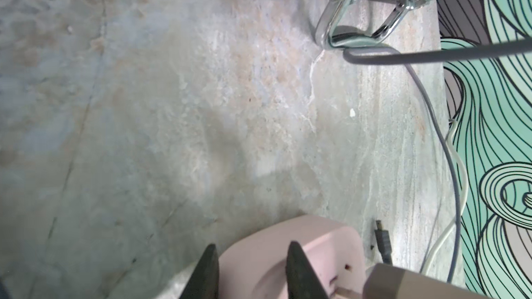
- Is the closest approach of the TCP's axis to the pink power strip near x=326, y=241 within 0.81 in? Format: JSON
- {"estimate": false}
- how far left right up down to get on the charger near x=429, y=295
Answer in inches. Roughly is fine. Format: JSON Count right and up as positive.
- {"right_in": 3, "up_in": 0}
